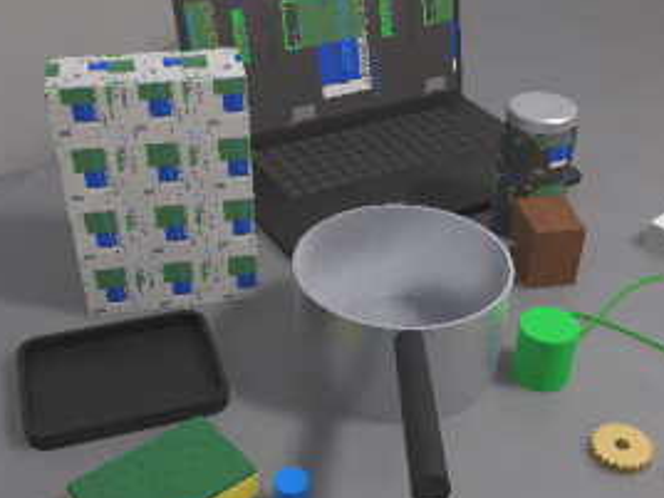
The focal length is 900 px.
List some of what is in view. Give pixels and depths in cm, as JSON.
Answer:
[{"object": "gear", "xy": [613, 447], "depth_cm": 64.2}, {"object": "block", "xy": [546, 241], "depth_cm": 79.6}]

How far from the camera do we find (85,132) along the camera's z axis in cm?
69.5

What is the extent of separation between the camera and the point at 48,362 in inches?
28.71

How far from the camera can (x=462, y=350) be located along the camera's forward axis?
25.36 inches

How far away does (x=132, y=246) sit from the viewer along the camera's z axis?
2.480 ft

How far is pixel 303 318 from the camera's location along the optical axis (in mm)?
677

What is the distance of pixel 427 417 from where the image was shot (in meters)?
0.518

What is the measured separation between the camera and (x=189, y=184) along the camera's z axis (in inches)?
28.94

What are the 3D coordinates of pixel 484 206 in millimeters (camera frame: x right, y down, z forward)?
(158, -43, 932)

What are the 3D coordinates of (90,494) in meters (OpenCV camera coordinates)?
(-0.158, 0.160, 0.579)

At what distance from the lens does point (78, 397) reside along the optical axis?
69.5cm
